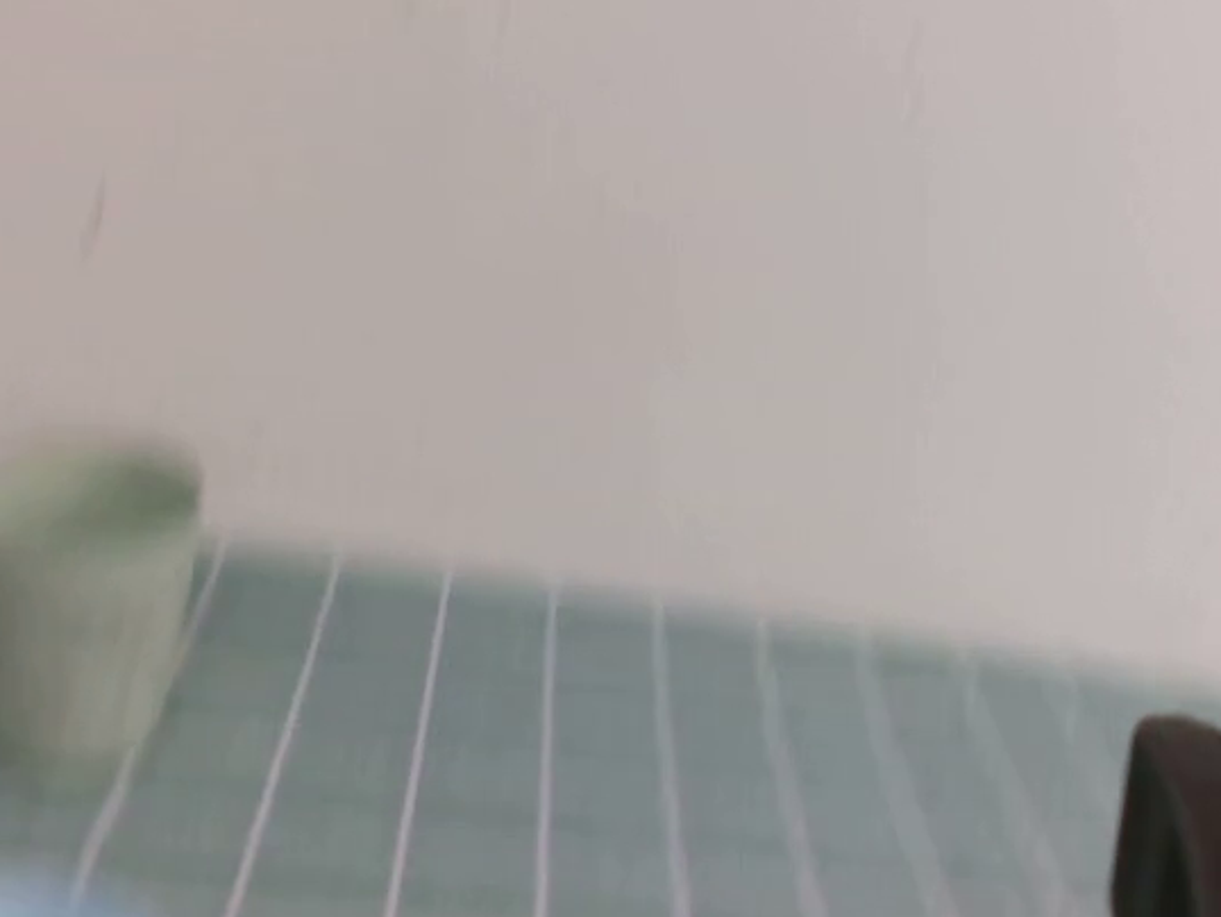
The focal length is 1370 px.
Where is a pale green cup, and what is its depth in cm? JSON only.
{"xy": [76, 586], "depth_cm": 44.0}
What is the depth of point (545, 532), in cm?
64.9
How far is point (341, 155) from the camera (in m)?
0.570
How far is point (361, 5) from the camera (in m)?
0.545
